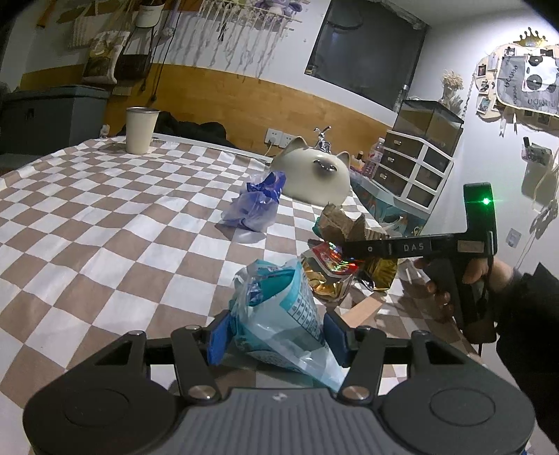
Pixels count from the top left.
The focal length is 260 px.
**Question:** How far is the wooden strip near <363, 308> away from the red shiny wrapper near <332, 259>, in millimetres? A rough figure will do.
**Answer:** 73 mm.

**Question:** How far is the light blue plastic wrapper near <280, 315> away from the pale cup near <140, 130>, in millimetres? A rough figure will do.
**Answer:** 558 mm.

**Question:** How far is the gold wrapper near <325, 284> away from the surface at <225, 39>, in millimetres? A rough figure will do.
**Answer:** 1524 mm.

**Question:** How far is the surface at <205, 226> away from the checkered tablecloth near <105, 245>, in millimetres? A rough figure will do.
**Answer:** 125 mm.

